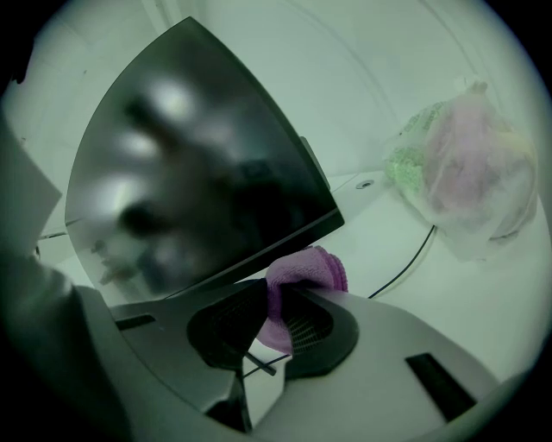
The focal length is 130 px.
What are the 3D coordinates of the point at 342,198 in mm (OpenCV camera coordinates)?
(250, -70, 450)

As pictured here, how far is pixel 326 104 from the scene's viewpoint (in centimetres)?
50.1

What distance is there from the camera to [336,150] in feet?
2.132

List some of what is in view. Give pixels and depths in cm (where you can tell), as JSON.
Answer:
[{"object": "thin black cable", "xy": [410, 263]}, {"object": "monitor", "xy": [199, 172]}, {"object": "cloth", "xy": [304, 270], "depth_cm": 9.5}]

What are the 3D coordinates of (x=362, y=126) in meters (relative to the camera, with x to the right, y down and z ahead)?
(0.366, -0.380, 0.422)

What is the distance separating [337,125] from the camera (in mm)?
534

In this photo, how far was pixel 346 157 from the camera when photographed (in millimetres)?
617

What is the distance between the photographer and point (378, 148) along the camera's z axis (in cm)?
42.2

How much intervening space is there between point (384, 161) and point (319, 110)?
425 mm

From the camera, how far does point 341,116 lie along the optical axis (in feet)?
1.567

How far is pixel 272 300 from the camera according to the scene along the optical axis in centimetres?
10.1

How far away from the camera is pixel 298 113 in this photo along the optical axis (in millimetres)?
714
